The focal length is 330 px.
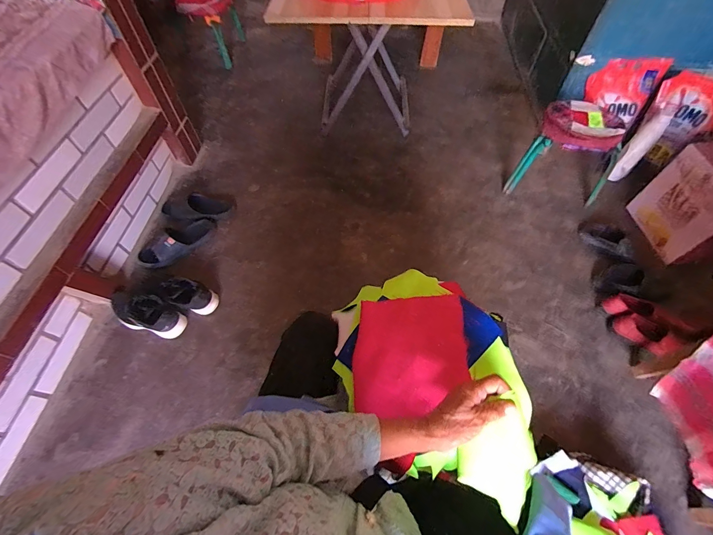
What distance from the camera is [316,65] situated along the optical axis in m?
1.761

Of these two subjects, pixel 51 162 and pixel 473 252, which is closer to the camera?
pixel 51 162

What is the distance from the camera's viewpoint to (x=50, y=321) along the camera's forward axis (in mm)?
895

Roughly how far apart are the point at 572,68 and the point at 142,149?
1.701 meters

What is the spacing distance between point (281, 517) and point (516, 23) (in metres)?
2.469

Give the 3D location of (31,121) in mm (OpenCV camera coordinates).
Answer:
(-767, -344, 769)

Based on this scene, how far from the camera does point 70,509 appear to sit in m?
0.165

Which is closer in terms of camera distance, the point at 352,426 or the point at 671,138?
the point at 352,426

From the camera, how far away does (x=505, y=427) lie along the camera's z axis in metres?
0.397

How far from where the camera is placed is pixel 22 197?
2.658 ft

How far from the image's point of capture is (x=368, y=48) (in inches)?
48.68

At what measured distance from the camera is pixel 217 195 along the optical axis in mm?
1274

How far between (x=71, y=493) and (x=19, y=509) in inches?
0.76

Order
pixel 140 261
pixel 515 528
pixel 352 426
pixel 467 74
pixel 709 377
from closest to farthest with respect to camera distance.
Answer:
pixel 352 426 → pixel 515 528 → pixel 709 377 → pixel 140 261 → pixel 467 74

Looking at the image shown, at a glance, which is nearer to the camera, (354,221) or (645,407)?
(645,407)

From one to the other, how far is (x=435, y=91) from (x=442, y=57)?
31.9 centimetres

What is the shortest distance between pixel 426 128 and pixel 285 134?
689mm

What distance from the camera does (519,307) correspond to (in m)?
1.096

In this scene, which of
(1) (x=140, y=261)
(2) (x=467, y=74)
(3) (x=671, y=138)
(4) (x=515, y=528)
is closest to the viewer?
(4) (x=515, y=528)

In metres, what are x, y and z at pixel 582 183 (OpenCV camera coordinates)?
(0.935, -0.347, 1.350)

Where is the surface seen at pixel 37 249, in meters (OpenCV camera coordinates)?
(-0.842, -0.048, 0.860)

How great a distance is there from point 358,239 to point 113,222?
827 mm

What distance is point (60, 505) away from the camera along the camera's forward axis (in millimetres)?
166
